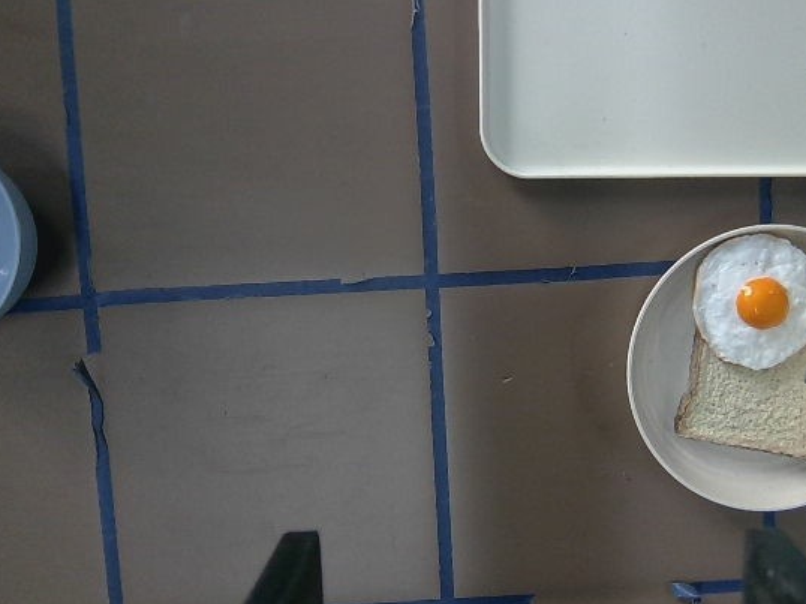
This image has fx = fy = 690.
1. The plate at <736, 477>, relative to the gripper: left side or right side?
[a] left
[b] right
b
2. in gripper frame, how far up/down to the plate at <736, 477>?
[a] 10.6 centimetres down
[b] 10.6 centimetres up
a
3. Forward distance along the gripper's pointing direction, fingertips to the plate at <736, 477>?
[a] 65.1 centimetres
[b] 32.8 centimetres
b
